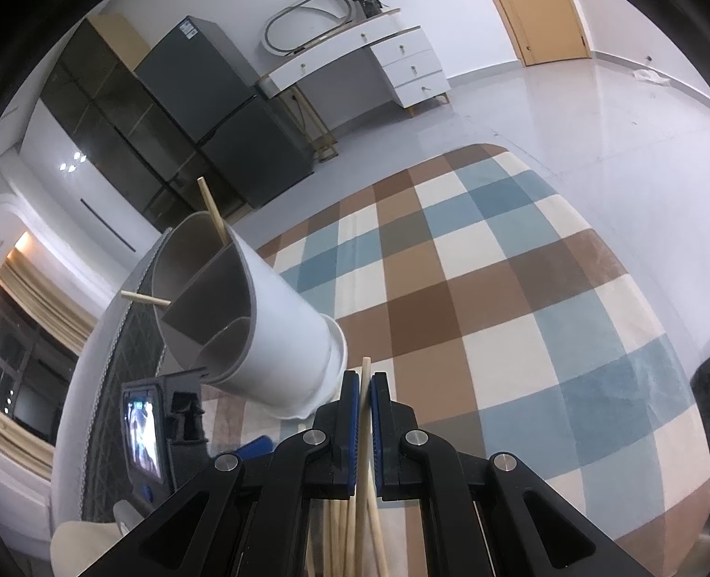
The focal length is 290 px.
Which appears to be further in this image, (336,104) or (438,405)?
(336,104)

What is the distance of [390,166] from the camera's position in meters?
1.260

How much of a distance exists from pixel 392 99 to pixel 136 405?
2323mm

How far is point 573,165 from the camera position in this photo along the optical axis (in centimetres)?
70.1

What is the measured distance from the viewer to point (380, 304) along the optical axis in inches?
11.35

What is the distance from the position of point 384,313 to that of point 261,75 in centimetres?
216.7

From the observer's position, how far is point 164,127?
4.408 feet

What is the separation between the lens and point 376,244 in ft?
1.152

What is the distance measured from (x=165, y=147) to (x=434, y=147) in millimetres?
1701

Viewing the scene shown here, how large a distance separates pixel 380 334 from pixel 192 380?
7.00 inches

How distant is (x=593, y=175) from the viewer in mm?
631

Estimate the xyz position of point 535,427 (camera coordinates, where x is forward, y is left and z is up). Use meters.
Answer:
(0.148, -0.122, -0.092)

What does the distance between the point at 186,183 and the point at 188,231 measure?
6.411 ft

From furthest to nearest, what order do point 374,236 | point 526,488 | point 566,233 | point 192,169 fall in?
point 192,169
point 374,236
point 566,233
point 526,488

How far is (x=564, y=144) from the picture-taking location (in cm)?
78.1

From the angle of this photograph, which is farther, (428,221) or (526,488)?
(428,221)

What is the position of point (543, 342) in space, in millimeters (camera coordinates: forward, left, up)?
(180, -142, -39)

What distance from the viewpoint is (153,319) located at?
784 millimetres

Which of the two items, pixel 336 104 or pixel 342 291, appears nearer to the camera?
pixel 342 291

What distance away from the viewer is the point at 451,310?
241 millimetres

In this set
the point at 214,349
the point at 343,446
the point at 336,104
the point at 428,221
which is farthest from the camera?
the point at 336,104

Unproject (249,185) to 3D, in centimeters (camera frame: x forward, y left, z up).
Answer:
(169.9, 69.0, 68.1)

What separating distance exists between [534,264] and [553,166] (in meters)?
0.848
